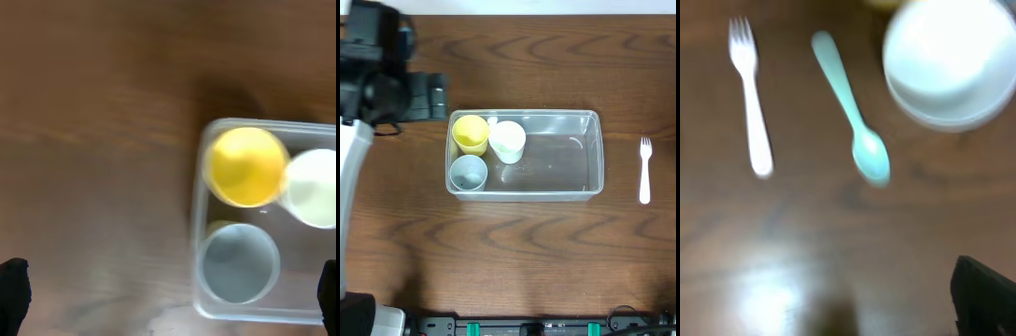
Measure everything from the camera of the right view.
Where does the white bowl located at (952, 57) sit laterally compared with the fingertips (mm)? right: 145 millimetres
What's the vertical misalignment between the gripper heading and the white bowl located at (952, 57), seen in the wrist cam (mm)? up: 46 millimetres
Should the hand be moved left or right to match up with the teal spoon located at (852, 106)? right
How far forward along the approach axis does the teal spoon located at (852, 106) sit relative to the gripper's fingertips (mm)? 230 millimetres
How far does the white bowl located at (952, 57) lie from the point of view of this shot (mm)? 302 millimetres
